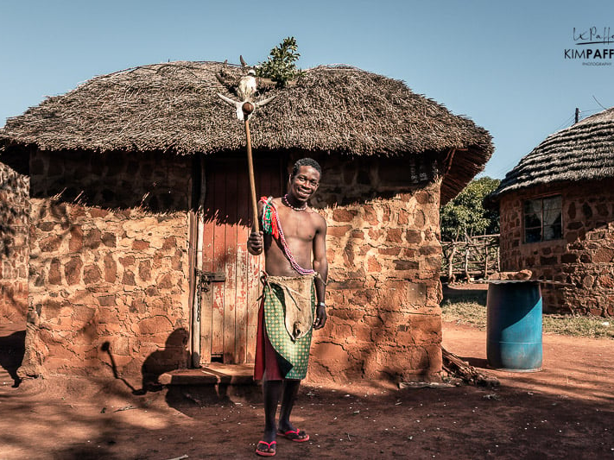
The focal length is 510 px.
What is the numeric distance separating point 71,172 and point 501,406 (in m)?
4.76

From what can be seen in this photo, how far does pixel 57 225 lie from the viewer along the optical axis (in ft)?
17.6

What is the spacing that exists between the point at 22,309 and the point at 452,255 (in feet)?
44.4

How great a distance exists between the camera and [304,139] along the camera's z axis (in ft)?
16.4

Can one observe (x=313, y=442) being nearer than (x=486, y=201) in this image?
Yes

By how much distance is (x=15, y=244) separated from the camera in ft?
34.3

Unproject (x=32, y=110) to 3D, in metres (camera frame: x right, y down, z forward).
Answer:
(-2.94, -1.29, 5.57)

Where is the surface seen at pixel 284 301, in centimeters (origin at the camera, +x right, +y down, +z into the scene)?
(-15, 47, 333)

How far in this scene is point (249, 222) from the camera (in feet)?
18.0

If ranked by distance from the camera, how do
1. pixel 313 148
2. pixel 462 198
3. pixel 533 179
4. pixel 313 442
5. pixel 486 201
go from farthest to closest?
pixel 462 198 > pixel 486 201 > pixel 533 179 > pixel 313 148 > pixel 313 442

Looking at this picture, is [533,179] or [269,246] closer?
[269,246]

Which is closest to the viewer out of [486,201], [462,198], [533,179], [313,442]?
[313,442]

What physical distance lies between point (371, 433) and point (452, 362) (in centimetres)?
204

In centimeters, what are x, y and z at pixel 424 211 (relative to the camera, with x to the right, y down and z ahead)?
(121, -20, 522)

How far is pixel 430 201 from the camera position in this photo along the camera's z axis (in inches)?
205

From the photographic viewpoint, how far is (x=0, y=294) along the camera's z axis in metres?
10.0

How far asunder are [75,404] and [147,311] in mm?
1033

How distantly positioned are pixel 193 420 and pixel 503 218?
33.0 ft

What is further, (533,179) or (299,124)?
(533,179)

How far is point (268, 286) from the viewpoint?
11.1 feet

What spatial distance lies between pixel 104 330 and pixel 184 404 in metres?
1.20

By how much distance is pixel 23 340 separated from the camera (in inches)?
311

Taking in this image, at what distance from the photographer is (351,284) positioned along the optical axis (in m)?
5.18
